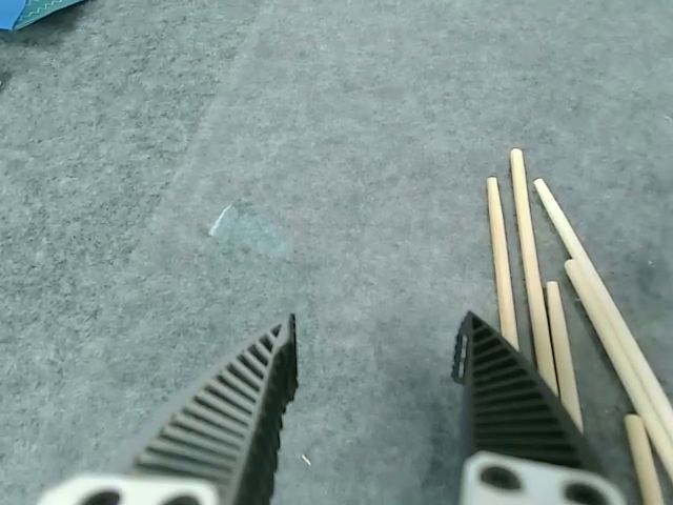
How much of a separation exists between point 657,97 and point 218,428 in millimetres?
257

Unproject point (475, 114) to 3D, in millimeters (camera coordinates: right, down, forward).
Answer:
(73, -72, 246)

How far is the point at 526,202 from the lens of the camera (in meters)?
0.213

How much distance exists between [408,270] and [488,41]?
0.151 metres

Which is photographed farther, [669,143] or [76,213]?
[76,213]

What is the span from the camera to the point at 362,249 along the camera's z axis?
218 millimetres

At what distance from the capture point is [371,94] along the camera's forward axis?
26.4cm

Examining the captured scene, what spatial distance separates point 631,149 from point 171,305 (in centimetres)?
22.5

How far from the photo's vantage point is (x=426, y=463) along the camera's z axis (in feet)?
0.568

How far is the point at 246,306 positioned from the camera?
213 mm

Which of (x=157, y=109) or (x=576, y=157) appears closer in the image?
(x=576, y=157)

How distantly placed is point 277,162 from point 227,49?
0.334ft

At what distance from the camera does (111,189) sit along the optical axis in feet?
0.846

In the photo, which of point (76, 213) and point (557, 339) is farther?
point (76, 213)

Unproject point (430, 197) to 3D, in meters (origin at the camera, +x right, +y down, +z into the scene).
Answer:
(0.046, -0.027, 0.226)

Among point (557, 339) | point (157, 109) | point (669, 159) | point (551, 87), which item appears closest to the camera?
point (557, 339)

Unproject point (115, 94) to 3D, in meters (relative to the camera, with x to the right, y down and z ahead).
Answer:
(-0.136, -0.099, 0.296)

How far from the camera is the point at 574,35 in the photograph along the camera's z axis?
262 mm

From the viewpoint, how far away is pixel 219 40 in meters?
0.307

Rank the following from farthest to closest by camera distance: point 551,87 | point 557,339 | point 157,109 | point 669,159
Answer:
point 157,109, point 551,87, point 669,159, point 557,339

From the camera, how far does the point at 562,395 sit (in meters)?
0.173

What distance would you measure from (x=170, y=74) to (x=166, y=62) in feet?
0.042

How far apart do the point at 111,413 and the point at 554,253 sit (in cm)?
19.9
